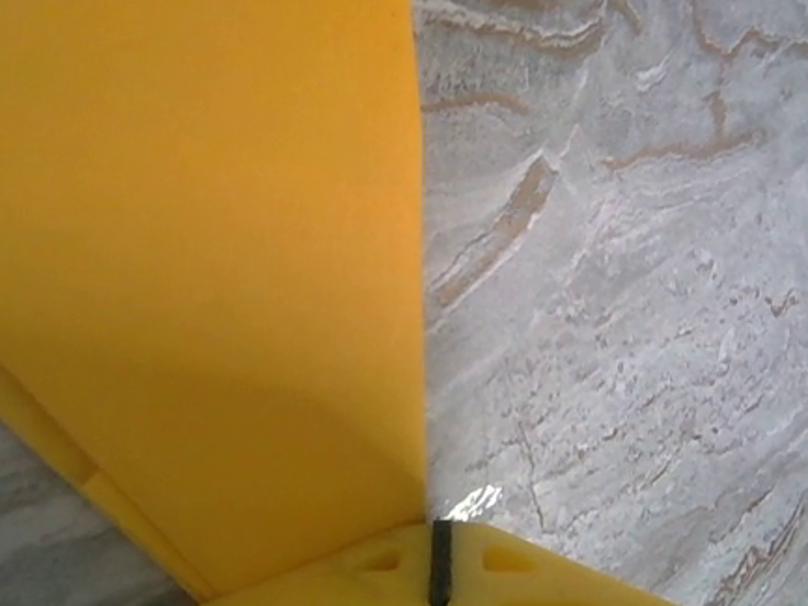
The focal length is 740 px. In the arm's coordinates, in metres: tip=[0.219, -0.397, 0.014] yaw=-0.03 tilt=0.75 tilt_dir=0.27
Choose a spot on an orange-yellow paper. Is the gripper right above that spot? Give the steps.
Orange-yellow paper: at (139, 159)
Spot straight below the gripper: (426, 558)
Offset right in the picture ≈ -0.033 m
Offset up in the picture ≈ 0.053 m
Picture right, in the arm's axes = (cos(yaw), sin(yaw)) = (cos(-0.03), sin(-0.03)) = (1.000, -0.030)
Picture up, in the arm's axes = (-sin(yaw), cos(yaw)) = (0.030, 1.000)
Move = offset right × picture right + offset up × picture up = -0.033 × (1.000, -0.030) + 0.053 × (0.030, 1.000) = (-0.031, 0.054) m
Goal = tip + move = (0.219, -0.397) + (-0.031, 0.054) = (0.188, -0.343) m
Length of the move = √((-0.031)² + 0.054²) = 0.062 m
Lined up (within 0.02 m)? 0.062 ≥ 0.02, so no
